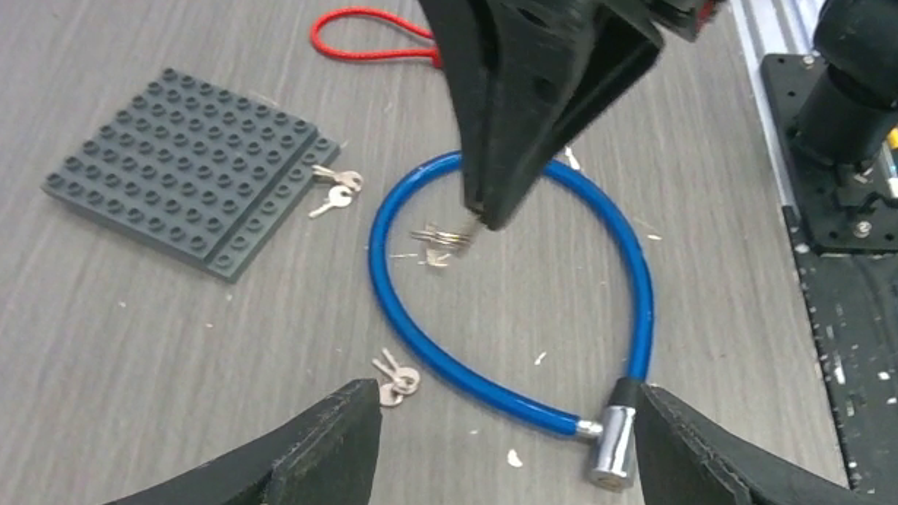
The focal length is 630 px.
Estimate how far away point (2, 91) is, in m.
0.470
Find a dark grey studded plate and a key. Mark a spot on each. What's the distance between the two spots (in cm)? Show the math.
Dark grey studded plate: at (187, 175), depth ≈ 41.6 cm
Key: at (338, 194), depth ≈ 43.8 cm
Difference across the image ≈ 9.4 cm
Depth difference = 43.8 − 41.6 = 2.2 cm
Distance = √(difference across the image² + depth difference²) = √(9.4² + 2.2²) = 9.7 cm
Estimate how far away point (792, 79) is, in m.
0.512
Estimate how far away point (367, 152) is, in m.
0.461
